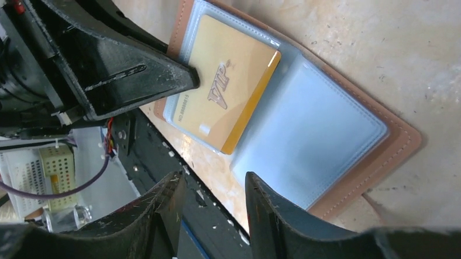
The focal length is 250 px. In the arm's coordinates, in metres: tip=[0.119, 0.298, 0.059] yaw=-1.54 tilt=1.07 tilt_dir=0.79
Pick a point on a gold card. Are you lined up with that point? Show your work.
Gold card: at (234, 61)
Spot straight below the gripper: (260, 165)
Error right in the image: about -0.008 m
Error up in the image: about 0.068 m
Image right, in the arm's axes = (cos(yaw), sin(yaw)) = (cos(-1.54), sin(-1.54)) = (0.031, -1.000)
Image up, in the arm's axes = (-sin(yaw), cos(yaw)) = (1.000, 0.031)
Move = error right * image right + error up * image up = -0.008 * (0.031, -1.000) + 0.068 * (1.000, 0.031) = (0.068, 0.010) m
Goal = tip + move = (0.119, 0.298) + (0.068, 0.010) = (0.187, 0.308) m
Length of the move = sqrt(0.068^2 + 0.010^2) = 0.069 m
Lined up (within 0.02 m)? 0.069 >= 0.02, so no
